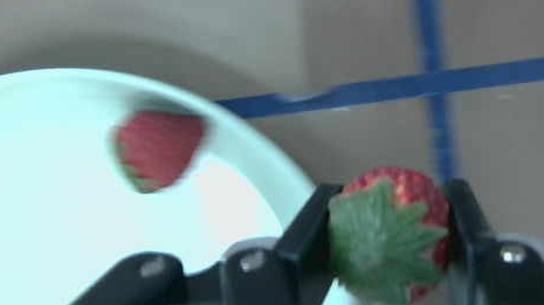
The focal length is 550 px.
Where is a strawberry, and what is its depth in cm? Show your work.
Position in the image: (388, 228)
Edge pixels: (388, 166), (388, 304)
Size in pixels = 304 − 166 = 138 px
Physical size ≈ 3.4 cm
Distance from the camera = focal length × physical size ÷ size in pixels = 550 × 3.4 ÷ 138 = 13.6 cm
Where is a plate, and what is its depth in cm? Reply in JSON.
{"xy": [55, 214], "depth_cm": 23.2}
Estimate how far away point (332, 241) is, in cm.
13.5
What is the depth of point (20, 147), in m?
0.221
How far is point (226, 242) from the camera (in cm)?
23.6
